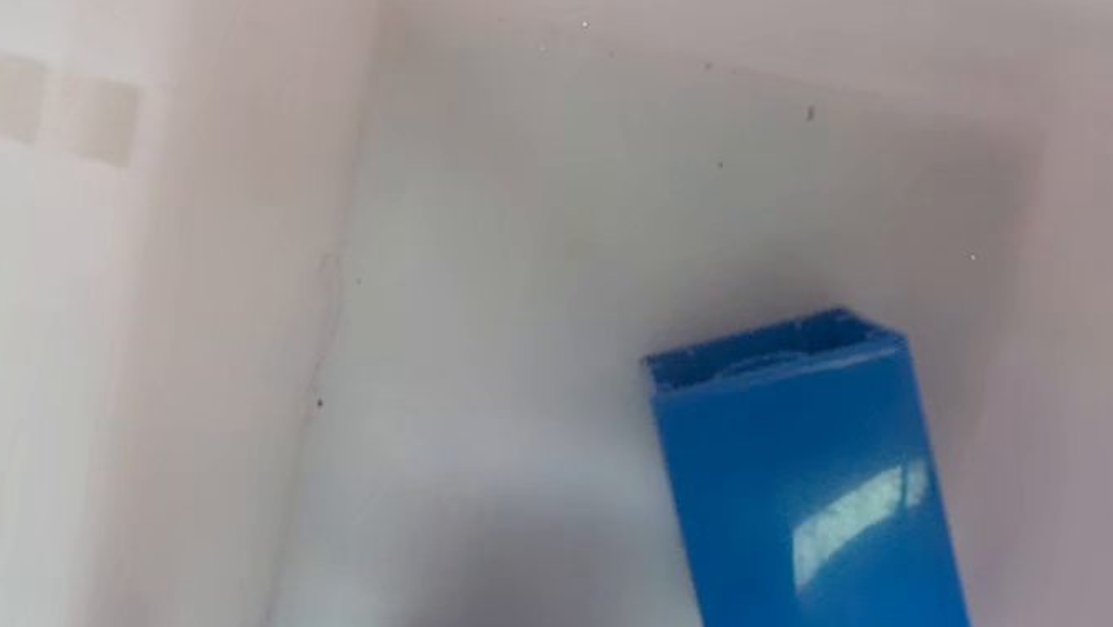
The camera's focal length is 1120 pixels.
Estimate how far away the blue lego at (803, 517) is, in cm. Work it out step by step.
Real span ≈ 3.1 cm
Edges: (683, 544), (936, 488)
Apparent span = √((936 - 683)² + (544 - 488)²) = 259 px
Distance = focal length · real span / apparent span = 1120 · 3.1 / 259 = 13.4 cm
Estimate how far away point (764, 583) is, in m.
0.138
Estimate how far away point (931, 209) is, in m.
0.164
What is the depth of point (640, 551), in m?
0.172
